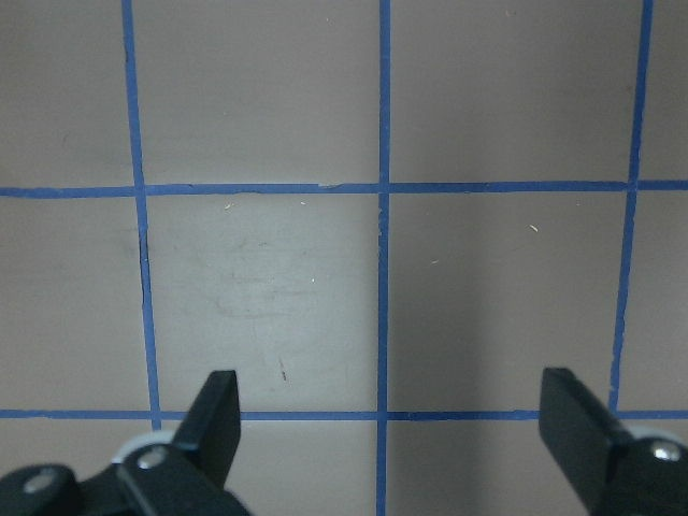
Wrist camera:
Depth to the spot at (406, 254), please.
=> ~501 millimeters.
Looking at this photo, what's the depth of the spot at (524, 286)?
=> ~505 millimeters.
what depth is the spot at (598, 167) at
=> ~484 millimeters.
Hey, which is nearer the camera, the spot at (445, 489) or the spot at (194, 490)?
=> The spot at (194, 490).
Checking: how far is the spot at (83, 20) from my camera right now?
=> ~468 millimeters.
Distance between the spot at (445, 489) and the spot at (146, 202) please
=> ~433 millimeters.
